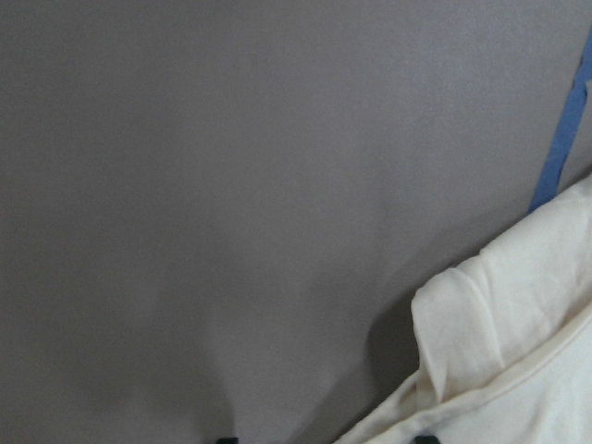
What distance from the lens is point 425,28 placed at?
17.6cm

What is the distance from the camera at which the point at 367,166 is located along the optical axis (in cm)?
16.8

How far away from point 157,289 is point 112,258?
0.019 meters

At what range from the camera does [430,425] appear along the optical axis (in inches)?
5.94

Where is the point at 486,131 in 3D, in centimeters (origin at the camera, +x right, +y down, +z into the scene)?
(7.8, -3.8, 17.7)

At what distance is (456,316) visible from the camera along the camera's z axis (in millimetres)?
156

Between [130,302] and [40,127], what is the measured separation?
0.220ft

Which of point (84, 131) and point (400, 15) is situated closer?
point (84, 131)

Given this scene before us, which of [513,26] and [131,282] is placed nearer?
[131,282]

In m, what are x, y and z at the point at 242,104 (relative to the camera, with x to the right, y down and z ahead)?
(-0.020, -0.045, 0.159)

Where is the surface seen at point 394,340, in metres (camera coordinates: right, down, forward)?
(0.037, 0.044, 0.165)

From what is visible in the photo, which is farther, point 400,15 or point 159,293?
point 400,15

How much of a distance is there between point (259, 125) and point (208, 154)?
22 millimetres

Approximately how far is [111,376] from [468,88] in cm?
17.4

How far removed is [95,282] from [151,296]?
0.019 meters

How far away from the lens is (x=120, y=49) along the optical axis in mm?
152

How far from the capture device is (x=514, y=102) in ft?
0.593

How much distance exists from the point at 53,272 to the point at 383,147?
12.7 centimetres

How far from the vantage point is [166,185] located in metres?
0.152

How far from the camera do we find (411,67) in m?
0.174

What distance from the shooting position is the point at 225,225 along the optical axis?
15.5cm
